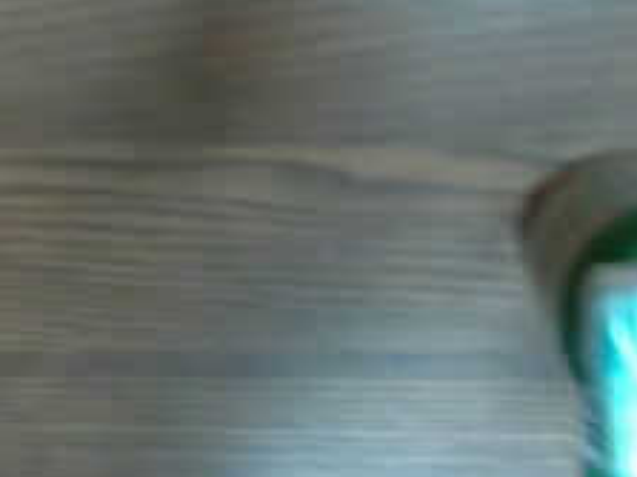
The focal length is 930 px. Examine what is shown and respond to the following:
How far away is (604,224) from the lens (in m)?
0.247

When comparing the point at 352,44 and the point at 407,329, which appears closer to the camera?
the point at 352,44

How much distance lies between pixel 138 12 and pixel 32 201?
2.88 inches

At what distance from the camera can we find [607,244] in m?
0.235

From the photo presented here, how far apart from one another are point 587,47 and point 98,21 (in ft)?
0.519

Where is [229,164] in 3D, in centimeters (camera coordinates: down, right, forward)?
(-2.5, -2.9, 31.1)

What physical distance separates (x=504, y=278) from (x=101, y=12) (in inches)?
6.29

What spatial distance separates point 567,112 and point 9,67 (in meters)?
0.183

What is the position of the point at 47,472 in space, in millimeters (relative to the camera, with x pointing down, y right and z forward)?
(82, -95, 348)

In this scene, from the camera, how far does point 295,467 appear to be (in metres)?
0.342

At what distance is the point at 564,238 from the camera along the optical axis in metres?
0.270

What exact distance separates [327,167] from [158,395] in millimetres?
101

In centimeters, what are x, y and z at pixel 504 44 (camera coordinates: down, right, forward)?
(-6.3, 6.0, 29.3)

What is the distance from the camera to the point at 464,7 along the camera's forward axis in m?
0.291

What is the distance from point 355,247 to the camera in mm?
317

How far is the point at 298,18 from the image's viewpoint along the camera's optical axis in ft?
0.969

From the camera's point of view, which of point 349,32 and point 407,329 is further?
point 407,329

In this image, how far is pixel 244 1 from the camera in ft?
0.967

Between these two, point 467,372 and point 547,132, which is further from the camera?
point 467,372

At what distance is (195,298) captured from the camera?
325 millimetres

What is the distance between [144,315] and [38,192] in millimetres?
55
